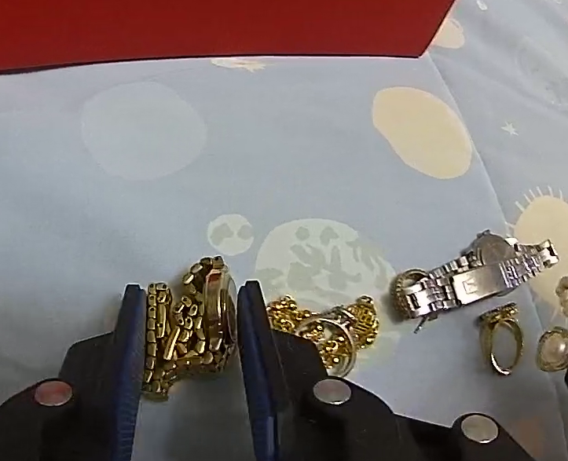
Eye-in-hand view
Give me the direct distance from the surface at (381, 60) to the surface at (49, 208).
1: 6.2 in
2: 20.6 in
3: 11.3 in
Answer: 1: 6.2 in
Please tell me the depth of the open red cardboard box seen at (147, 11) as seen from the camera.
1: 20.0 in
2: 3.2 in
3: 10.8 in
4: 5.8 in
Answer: 4: 5.8 in
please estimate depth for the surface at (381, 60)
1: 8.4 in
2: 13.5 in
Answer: 1: 8.4 in
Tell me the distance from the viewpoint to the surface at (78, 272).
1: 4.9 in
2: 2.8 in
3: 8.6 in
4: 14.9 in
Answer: 1: 4.9 in
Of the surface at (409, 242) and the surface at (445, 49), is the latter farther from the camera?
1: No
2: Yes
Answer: 2: Yes
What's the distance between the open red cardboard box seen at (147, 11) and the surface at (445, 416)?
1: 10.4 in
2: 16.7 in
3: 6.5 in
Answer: 3: 6.5 in
